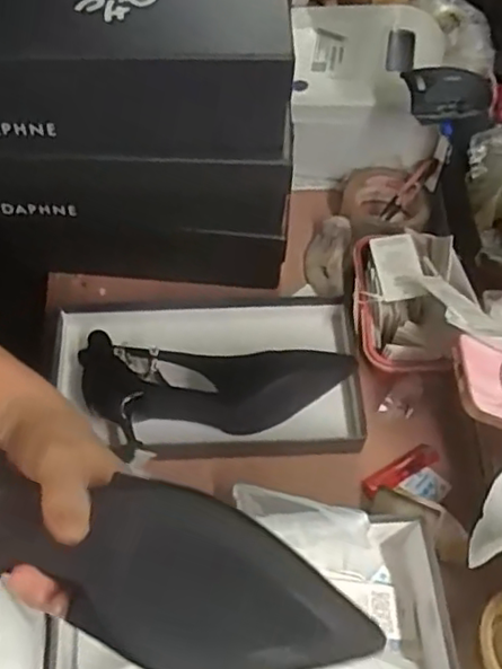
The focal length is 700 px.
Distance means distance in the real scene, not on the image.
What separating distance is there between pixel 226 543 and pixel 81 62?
42.8 cm

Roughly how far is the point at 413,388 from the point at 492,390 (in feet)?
0.450

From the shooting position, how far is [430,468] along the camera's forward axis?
677mm

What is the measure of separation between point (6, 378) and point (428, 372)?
43.9cm

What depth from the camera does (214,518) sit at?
0.319m

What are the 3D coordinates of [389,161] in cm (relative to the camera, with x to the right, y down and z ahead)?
(16.0, -19.9, 82.5)

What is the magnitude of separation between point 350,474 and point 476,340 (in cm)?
19.5

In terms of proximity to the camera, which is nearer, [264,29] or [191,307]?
[264,29]

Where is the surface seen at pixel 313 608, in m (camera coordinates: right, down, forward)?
(0.027, 0.122, 0.310)

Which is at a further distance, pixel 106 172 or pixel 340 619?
pixel 106 172

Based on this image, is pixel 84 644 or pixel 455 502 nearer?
pixel 84 644

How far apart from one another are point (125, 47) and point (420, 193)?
0.390 m

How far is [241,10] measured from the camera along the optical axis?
0.593 metres

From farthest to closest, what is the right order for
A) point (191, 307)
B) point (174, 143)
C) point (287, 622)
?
point (191, 307), point (174, 143), point (287, 622)

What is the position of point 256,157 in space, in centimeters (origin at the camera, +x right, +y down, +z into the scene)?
(0.5, -16.0, 64.1)

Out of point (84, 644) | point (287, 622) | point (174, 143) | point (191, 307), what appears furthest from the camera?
point (191, 307)

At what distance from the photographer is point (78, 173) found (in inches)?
25.75

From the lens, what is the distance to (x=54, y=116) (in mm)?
608

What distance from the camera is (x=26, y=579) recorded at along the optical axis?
351 millimetres

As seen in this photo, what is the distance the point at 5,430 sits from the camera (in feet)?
1.298

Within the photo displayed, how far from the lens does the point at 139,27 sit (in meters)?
0.593

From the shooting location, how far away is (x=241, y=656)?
0.304m

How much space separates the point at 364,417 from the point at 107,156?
0.349m
